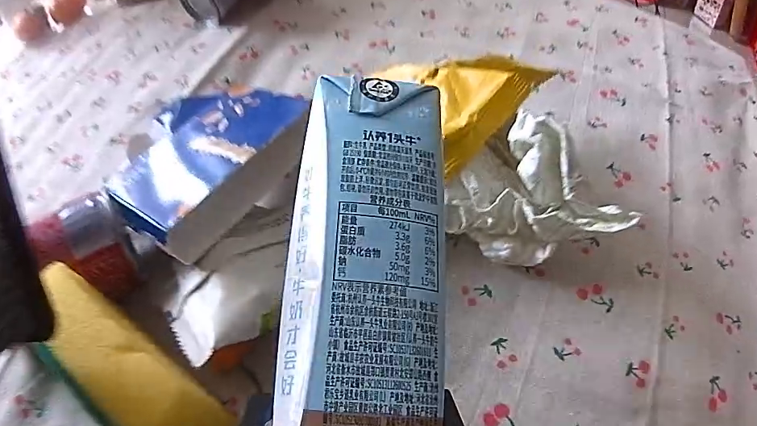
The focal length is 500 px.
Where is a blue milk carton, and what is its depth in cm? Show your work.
Location: (361, 310)
Opposite edges: (281, 312), (444, 318)
Size in the image = √((444 - 281)² + (318 - 312)²) = 163 px
True size ≈ 3.4 cm
Distance from the camera = focal length · true size / size in the image = 500 · 3.4 / 163 = 10.4 cm
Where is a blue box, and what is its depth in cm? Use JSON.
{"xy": [204, 181], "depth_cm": 19.5}
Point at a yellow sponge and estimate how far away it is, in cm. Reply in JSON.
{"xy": [123, 374], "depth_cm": 14.8}
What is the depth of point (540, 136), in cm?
20.9
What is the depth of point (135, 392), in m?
0.144
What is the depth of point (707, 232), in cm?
22.3
